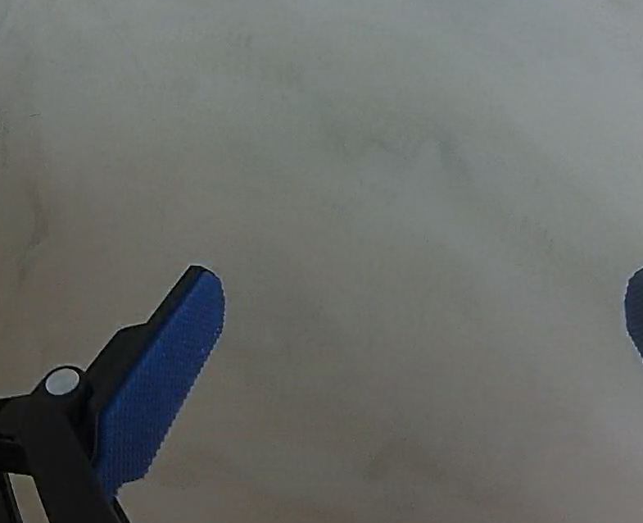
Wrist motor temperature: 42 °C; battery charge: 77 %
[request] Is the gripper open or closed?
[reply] The gripper is open, with its two fingers far apart.
[request] Need depth of the point at (423, 38) from the camera. Answer in inches. Return JSON.
[reply] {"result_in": 9.5}
[request] Say the depth of the surface at (395, 370). Answer in inches. Return JSON.
[reply] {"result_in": 7.9}
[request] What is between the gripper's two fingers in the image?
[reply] Only a bare, smudged greyish surface is seen between them.
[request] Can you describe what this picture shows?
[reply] A black gripper with blue textured pads is spread wide in front of a plain, greyish surface with faint smudges, and no other objects are in view.
[request] Which of the surface at (589, 426) or the surface at (322, 243) is the shorter distance from the camera? Return JSON.
[reply] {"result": "surface at (589, 426)"}
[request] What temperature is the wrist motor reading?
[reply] 42 °C
